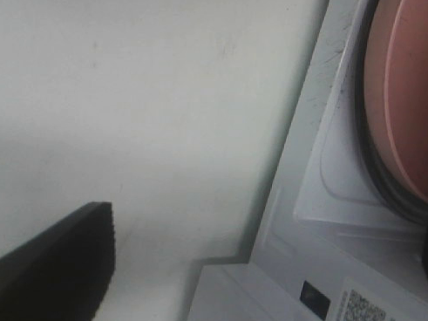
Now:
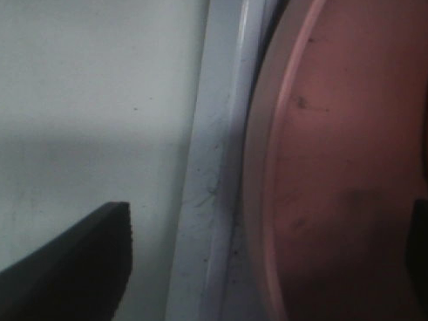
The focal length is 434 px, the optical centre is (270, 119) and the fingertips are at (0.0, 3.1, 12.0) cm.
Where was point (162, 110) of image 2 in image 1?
[300, 14]
